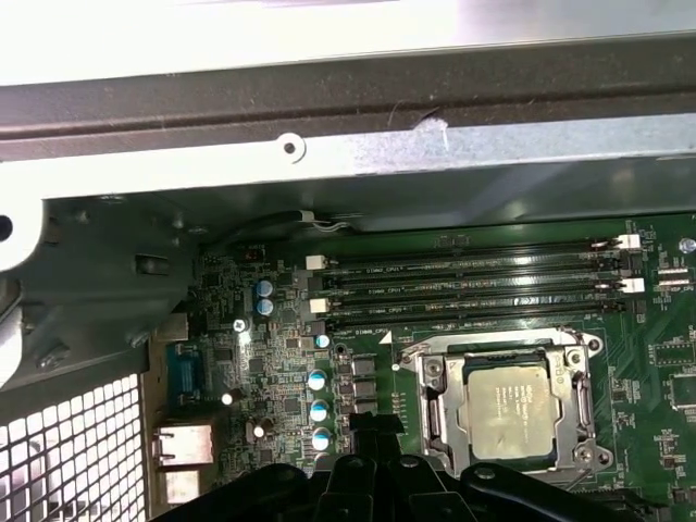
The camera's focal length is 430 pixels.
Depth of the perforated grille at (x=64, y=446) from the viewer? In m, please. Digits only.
0.132
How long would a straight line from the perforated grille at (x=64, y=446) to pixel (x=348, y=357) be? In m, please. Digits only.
0.121
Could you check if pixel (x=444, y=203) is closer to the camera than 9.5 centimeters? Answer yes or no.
No.
